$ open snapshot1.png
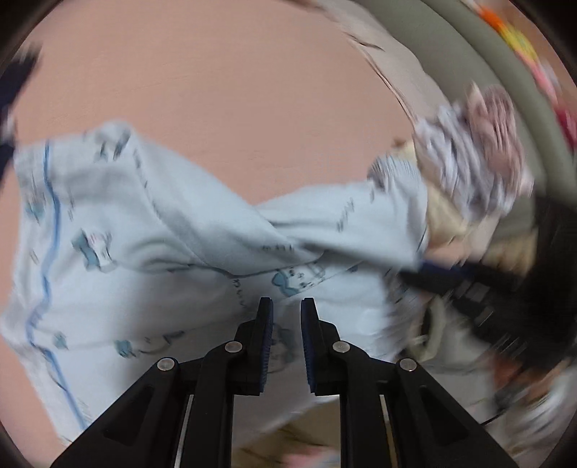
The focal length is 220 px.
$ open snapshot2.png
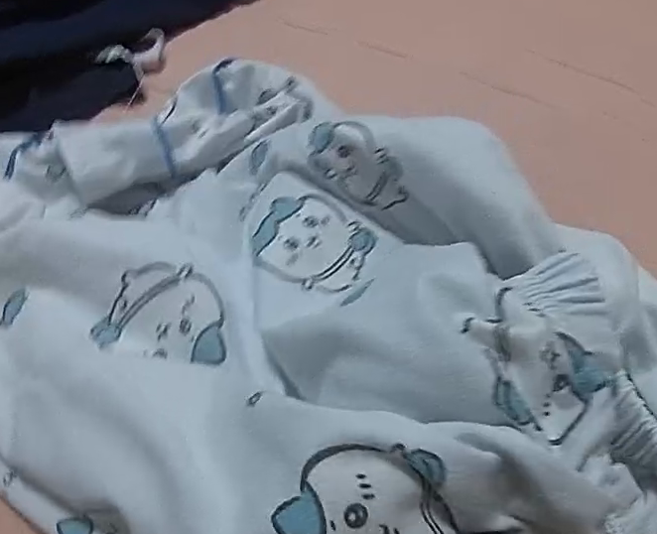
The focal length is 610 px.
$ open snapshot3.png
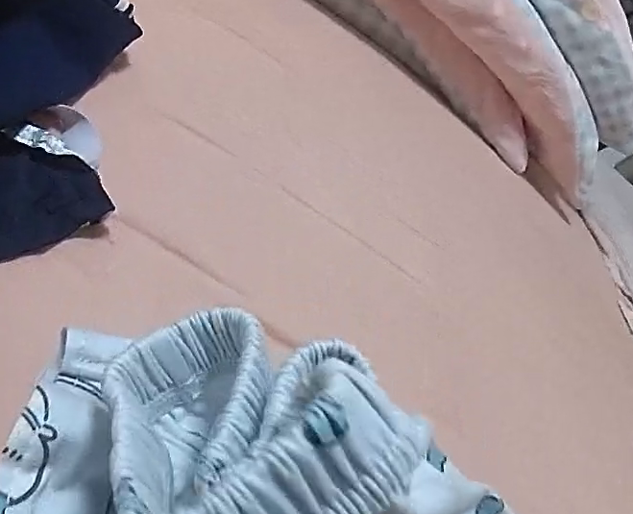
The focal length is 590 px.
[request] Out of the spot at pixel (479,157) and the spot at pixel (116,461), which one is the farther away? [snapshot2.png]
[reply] The spot at pixel (479,157)
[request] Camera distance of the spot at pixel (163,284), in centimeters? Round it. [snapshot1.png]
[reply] Around 11 cm
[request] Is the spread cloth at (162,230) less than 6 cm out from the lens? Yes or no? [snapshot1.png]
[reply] No
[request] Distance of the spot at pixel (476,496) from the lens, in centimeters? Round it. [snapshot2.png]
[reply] Around 11 cm
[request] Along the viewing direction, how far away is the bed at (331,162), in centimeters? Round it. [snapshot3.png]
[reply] Around 42 cm
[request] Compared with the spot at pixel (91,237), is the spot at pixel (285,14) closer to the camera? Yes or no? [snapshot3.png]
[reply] No
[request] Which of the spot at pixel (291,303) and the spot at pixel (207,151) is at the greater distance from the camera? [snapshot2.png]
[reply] The spot at pixel (207,151)
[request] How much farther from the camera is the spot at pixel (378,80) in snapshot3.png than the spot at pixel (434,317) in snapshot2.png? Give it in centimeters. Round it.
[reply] 53 cm
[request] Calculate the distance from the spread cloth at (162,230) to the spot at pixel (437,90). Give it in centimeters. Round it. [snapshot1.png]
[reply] Around 93 cm
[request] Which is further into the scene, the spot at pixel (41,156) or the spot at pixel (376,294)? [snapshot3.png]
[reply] The spot at pixel (376,294)
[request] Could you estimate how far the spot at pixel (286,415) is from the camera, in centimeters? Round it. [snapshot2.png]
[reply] Around 13 cm
